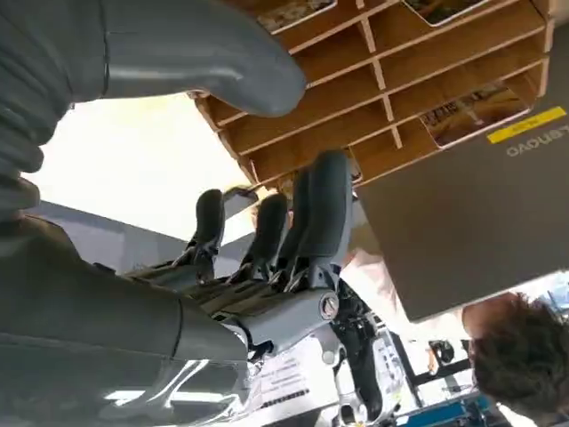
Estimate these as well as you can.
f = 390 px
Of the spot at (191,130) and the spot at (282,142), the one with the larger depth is the spot at (191,130).
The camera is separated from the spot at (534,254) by 307 mm.
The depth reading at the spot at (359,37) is 221 mm.
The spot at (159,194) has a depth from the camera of 507 mm.
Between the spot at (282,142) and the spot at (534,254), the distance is 228 mm.
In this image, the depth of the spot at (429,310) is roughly 320 mm.
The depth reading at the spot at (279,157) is 271 mm.
